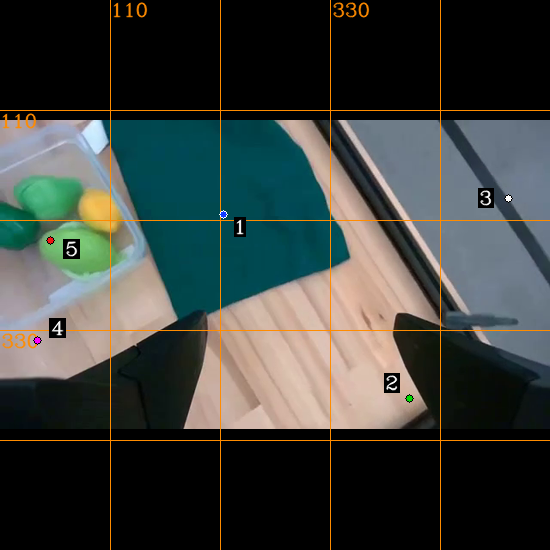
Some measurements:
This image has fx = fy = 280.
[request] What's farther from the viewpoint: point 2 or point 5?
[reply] Point 2.
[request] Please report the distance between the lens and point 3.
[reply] 1329 millimeters.
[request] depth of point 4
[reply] 322 millimeters.
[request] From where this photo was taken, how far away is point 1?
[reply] 351 millimeters.
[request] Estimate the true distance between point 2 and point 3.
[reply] 1471 millimeters.
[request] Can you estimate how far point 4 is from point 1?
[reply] 262 millimeters.
